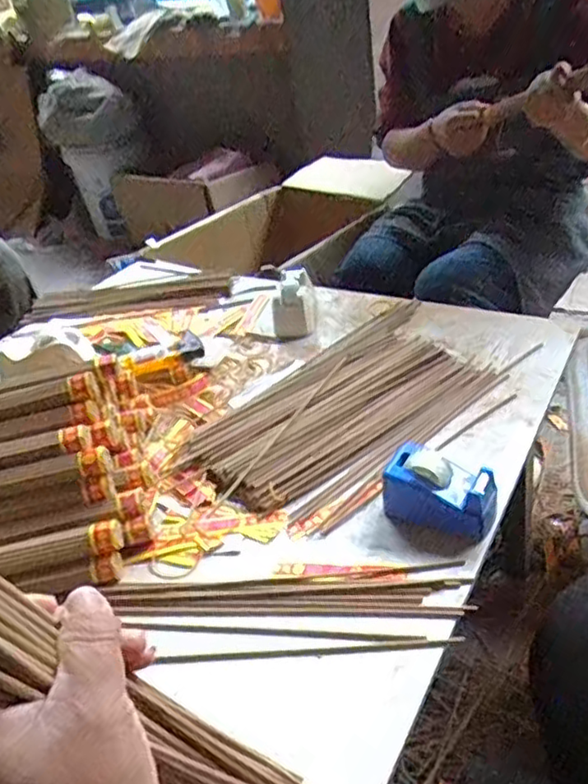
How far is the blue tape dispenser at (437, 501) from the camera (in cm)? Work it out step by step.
Edges: (382, 475), (497, 505)
Real span ≈ 10.8 cm
Span in pixels = sqrt((497 - 382)^2 + (505 - 475)^2) = 119 px
Focal length ≈ 640 px
Depth = focal length * real span / span in pixels = 640 * 10.8 / 119 = 58.1 cm
